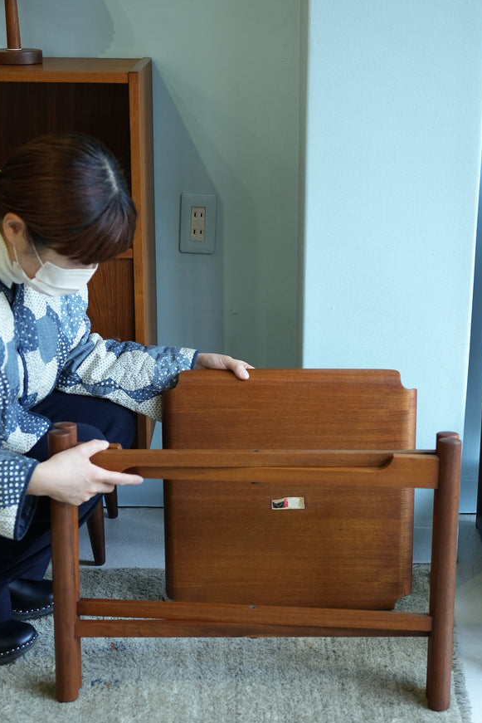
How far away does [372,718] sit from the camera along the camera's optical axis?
5.13 ft

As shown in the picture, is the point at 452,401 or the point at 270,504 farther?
the point at 452,401

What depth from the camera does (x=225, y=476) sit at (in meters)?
1.51

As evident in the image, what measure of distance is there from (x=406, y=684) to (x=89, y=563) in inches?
28.8

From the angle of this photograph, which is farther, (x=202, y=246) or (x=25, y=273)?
(x=202, y=246)

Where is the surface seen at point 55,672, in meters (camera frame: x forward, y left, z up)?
(1.69, 0.32, -0.53)

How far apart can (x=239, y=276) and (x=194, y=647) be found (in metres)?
0.86

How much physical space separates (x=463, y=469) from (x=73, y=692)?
3.47 feet

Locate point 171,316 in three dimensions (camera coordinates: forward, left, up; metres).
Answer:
(2.30, 0.16, 0.10)

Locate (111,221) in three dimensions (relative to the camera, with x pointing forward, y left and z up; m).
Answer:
(1.45, 0.19, 0.20)

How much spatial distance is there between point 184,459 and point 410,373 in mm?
660

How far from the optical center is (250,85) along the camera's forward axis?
2.16 metres

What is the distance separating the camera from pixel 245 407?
1.70 m

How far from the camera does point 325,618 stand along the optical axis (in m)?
1.57

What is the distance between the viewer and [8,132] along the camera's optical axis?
219 centimetres

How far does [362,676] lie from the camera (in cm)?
168

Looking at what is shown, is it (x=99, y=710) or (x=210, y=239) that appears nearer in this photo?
(x=99, y=710)

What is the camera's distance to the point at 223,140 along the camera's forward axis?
2192mm

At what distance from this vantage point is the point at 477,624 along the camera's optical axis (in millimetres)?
1841

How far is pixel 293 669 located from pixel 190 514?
1.07 ft

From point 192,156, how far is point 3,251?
78 centimetres
